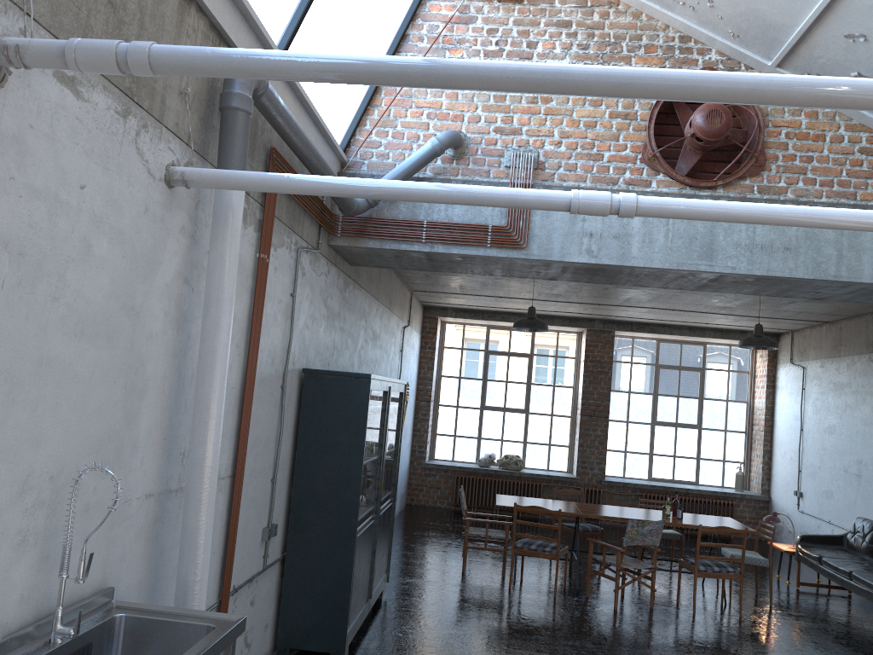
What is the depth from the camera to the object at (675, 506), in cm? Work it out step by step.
Edges: (677, 492), (672, 517)
Actual size across the line of sight ≈ 32.3 cm
Size in pixels = √((677 - 672)² + (517 - 492)²) = 25 px
Focal length ≈ 760 px
Depth = focal length · actual size / size in pixels = 760 · 32.3 / 25 = 981.9 cm
